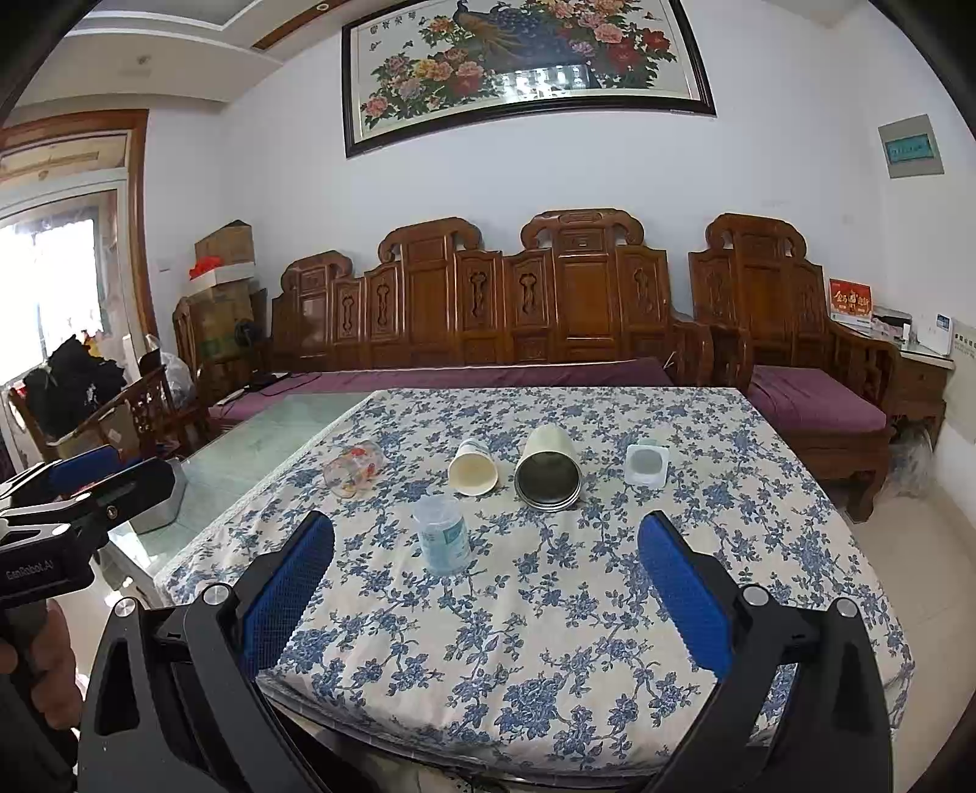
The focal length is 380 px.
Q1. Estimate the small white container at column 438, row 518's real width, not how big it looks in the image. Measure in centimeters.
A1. Around 5.3 cm

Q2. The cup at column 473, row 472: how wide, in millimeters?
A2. Around 70 mm

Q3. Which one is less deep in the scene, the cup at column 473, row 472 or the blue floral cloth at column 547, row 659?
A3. The blue floral cloth

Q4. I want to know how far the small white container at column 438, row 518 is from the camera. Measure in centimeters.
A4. Around 38.0 cm

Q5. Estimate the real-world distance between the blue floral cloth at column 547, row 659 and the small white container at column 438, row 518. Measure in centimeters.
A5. Around 18.2 cm

